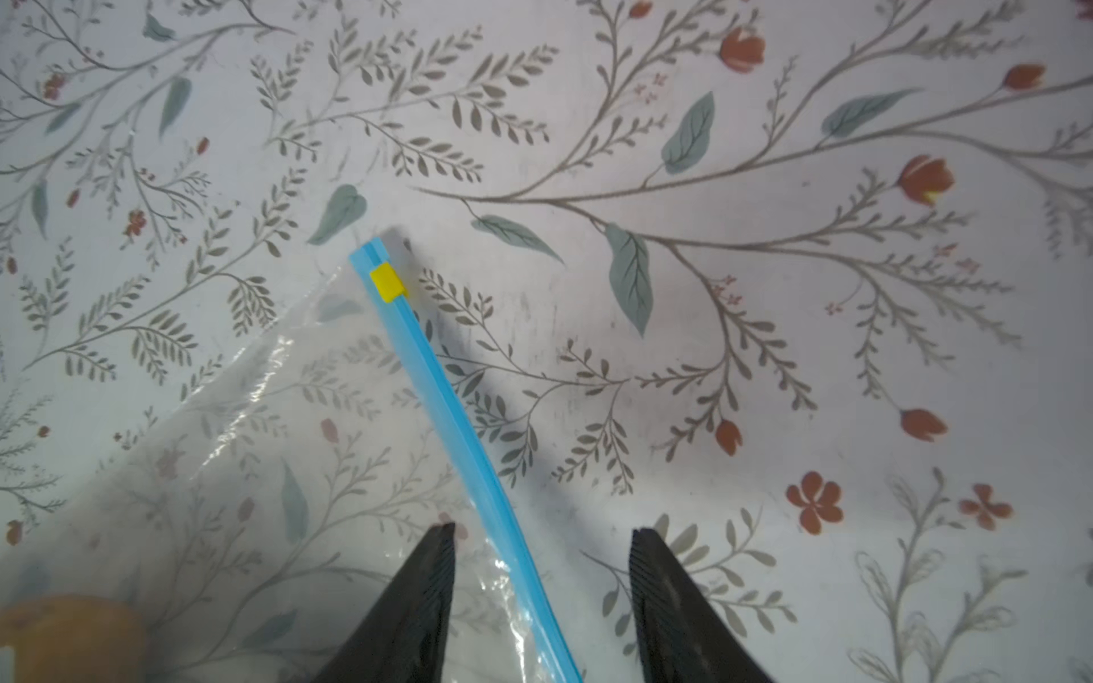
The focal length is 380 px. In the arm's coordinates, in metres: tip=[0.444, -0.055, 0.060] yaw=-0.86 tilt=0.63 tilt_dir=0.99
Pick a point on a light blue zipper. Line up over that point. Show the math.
Light blue zipper: pixel (370, 257)
Spot straight below the gripper: (564, 496)
Error right in the image ~ -0.076 m
Error up in the image ~ 0.085 m
Image right, in the arm's axes = (cos(yaw), sin(yaw)) = (cos(-0.86), sin(-0.86)) = (0.652, -0.758)
Image up, in the arm's axes = (-sin(yaw), cos(yaw)) = (0.758, 0.652)
Move = error right * image right + error up * image up = -0.076 * (0.652, -0.758) + 0.085 * (0.758, 0.652) = (0.015, 0.113) m
New position = tip + move = (0.444, -0.055) + (0.015, 0.113) = (0.459, 0.058) m
Distance to move = sqrt(0.015**2 + 0.113**2) = 0.114 m
Lined up before the move (within 0.02 m)? 0.114 >= 0.02, so no
